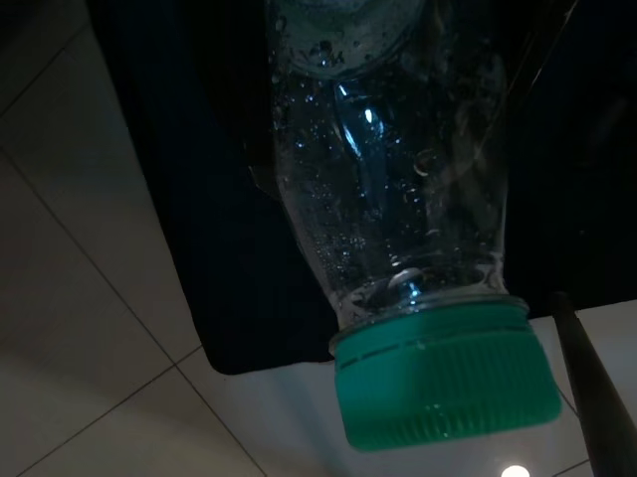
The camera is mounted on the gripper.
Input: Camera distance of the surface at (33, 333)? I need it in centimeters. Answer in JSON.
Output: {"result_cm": 90.0}
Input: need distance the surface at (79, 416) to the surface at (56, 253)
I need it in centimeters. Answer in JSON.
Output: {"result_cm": 39.4}
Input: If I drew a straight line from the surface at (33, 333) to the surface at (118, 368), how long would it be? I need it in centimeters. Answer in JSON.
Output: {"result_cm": 22.5}
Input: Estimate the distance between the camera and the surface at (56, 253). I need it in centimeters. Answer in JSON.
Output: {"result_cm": 85.6}
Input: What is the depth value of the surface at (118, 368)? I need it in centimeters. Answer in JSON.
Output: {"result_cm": 87.5}
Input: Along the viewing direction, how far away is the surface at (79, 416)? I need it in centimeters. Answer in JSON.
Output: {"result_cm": 92.2}
